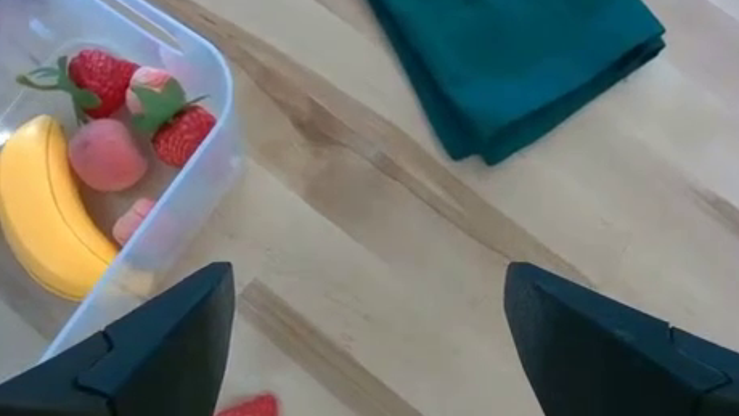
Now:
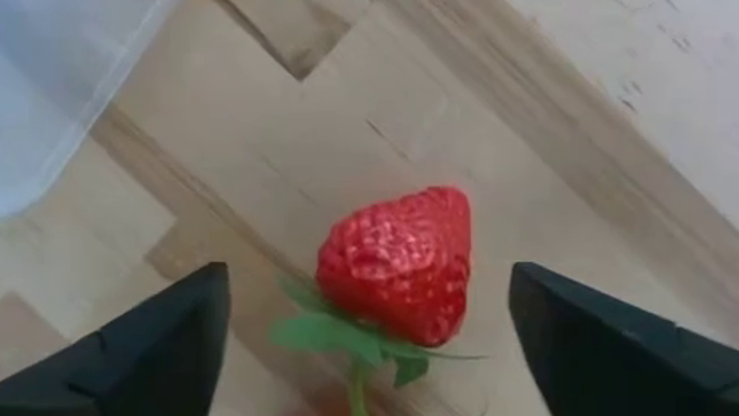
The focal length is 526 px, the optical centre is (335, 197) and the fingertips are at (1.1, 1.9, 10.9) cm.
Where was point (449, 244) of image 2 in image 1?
out of view
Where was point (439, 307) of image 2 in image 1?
out of view
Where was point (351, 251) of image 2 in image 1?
out of view
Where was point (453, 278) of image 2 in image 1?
out of view
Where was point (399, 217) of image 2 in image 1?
[236, 414]
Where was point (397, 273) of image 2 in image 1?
out of view
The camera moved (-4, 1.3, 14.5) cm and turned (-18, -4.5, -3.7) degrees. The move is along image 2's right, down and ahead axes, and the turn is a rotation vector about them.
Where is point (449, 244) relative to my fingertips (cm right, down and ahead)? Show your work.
In image 1: out of view, so can't triangulate
Depth ≈ 10.0 cm
Right of the camera = (x - centre x) × depth / focal length = (449 - 335) × 10.0 / 526 = 2.2 cm
Down from the camera = (y - centre y) × depth / focal length = (244 - 197) × 10.0 / 526 = 0.9 cm
From the fingertips = (right, down, depth) - fingertips = (2.2, 0.9, 10.0) - (1.1, 1.9, 10.9) = (1.1, -1.0, -0.9) cm
Between the fingers? maybe
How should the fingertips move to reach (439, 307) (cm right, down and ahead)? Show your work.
In image 1: out of view, so can't triangulate
Depth ≈ 9.8 cm
Right of the camera = (x - centre x) × depth / focal length = (439 - 335) × 9.8 / 526 = 1.9 cm
Down from the camera = (y - centre y) × depth / focal length = (307 - 197) × 9.8 / 526 = 2.0 cm
From the fingertips = (right, down, depth) - fingertips = (1.9, 2.0, 9.8) - (1.1, 1.9, 10.9) = (0.8, 0.1, -1.1) cm
Between the fingers? yes
